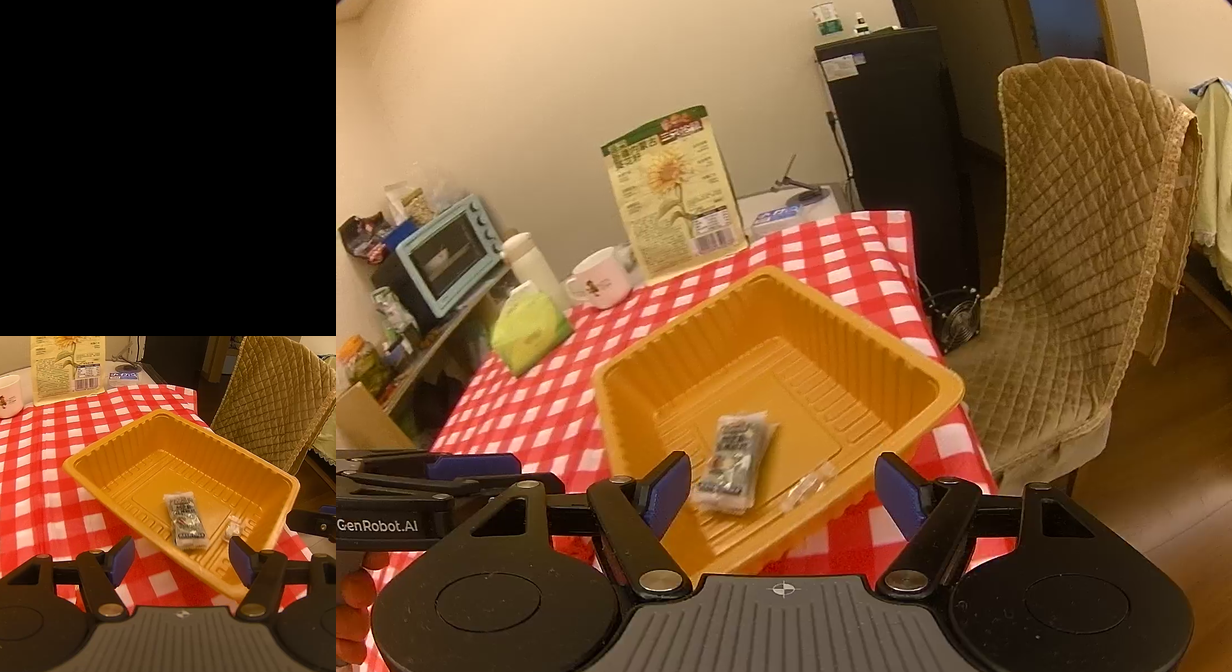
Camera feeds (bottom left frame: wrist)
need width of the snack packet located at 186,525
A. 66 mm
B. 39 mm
B. 39 mm
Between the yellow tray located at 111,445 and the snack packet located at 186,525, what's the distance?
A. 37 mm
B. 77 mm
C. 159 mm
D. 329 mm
C. 159 mm
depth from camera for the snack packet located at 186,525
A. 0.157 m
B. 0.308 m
B. 0.308 m
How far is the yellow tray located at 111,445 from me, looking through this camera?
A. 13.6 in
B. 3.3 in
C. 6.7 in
A. 13.6 in
